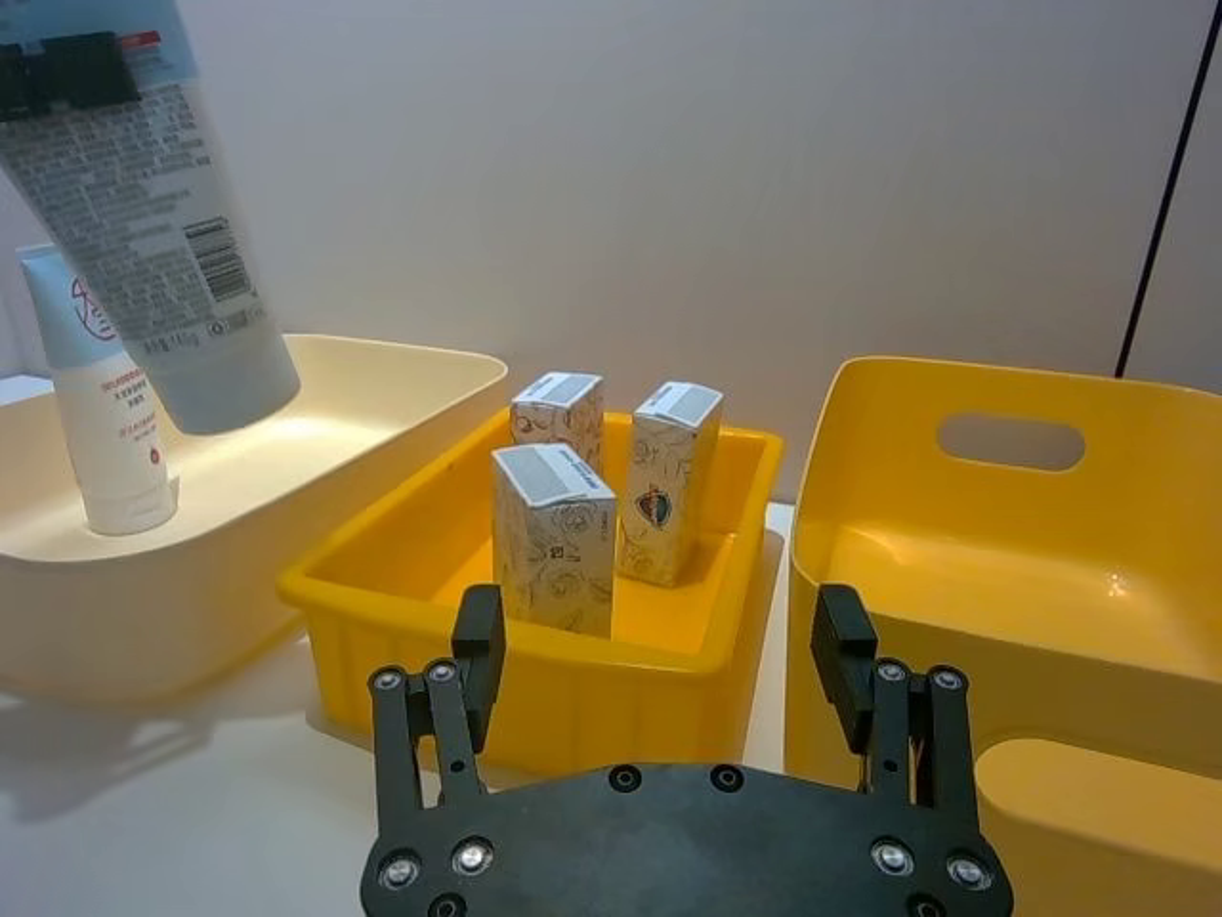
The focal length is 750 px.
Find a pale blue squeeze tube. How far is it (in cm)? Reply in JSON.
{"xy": [121, 176], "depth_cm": 22.7}
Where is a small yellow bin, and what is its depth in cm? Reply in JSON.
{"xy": [659, 692], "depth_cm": 24.8}
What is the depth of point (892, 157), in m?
0.435
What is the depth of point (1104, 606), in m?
0.415
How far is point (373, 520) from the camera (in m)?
0.343
